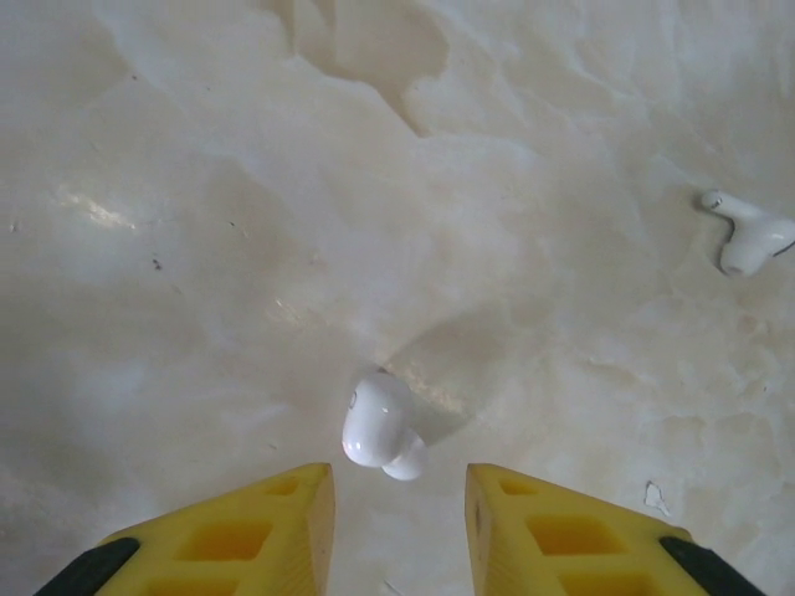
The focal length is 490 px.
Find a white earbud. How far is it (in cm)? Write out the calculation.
Pixel: (763, 236)
Endpoints: (726, 272), (753, 206)
Size in the image = sqrt((753 - 726)**2 + (272 - 206)**2) = 71 px
Physical size ~ 2.1 cm
Distance = focal length * physical size / size in the image = 490 * 2.1 / 71 = 14.5 cm
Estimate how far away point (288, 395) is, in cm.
11.4
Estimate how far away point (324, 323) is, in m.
0.115
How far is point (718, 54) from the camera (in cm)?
15.1
